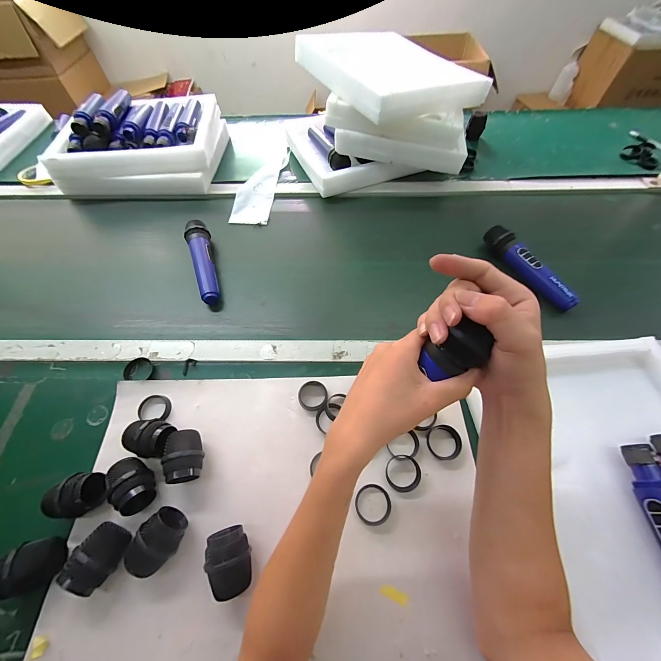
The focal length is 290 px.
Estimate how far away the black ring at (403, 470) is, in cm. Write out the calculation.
Opposite edges: (403, 454), (403, 493)
Physical size across the line of sight ≈ 4.9 cm
Size in pixels = 493 − 454 = 39 px
Depth = focal length × physical size ÷ size in pixels = 290 × 4.9 ÷ 39 = 36.4 cm
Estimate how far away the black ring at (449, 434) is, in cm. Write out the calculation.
Opposite edges: (443, 424), (443, 461)
Physical size across the line of sight ≈ 5.0 cm
Size in pixels = 461 − 424 = 37 px
Depth = focal length × physical size ÷ size in pixels = 290 × 5.0 ÷ 37 = 39.2 cm
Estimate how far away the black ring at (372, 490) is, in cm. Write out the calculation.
Opposite edges: (372, 483), (372, 526)
Physical size across the line of sight ≈ 5.3 cm
Size in pixels = 526 − 483 = 43 px
Depth = focal length × physical size ÷ size in pixels = 290 × 5.3 ÷ 43 = 35.7 cm
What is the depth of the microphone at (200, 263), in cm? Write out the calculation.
Opposite edges: (192, 220), (217, 307)
Physical size across the line of sight ≈ 17.5 cm
Size in pixels = √((217 − 192)² + (307 − 220)²) = 91 px
Depth = focal length × physical size ÷ size in pixels = 290 × 17.5 ÷ 91 = 55.8 cm
